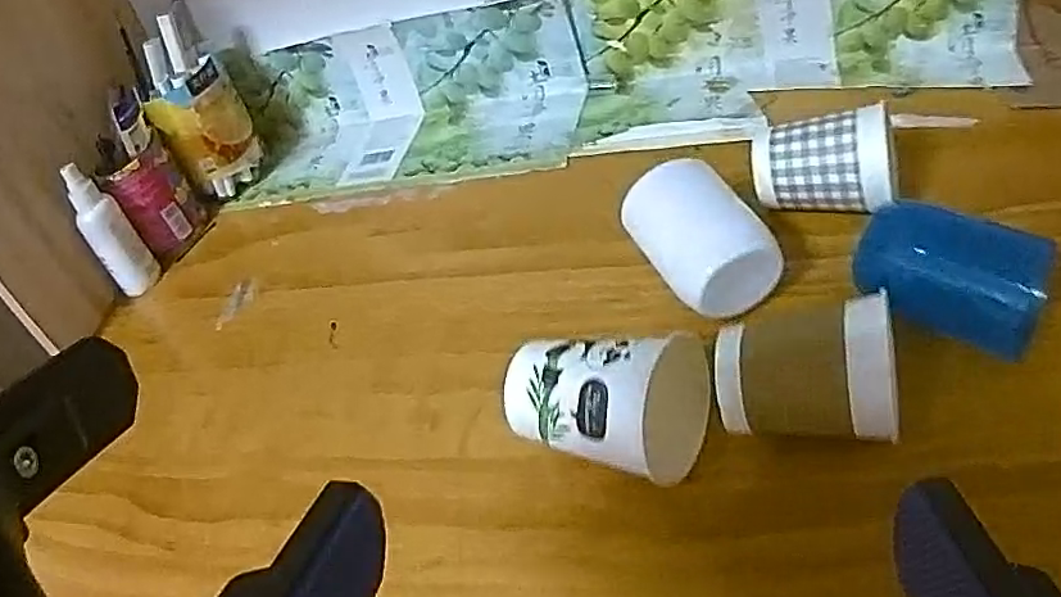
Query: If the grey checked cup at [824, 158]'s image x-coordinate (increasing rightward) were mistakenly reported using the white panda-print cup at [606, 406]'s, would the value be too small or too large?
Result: too small
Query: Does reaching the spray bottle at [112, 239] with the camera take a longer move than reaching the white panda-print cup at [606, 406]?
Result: yes
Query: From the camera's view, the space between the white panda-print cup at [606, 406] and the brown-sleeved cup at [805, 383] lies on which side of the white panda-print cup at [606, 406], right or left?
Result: right
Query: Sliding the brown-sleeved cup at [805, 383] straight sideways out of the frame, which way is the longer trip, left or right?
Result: left
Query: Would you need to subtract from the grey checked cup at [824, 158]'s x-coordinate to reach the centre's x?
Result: yes
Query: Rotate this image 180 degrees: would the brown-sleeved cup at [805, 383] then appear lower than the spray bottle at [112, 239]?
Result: no
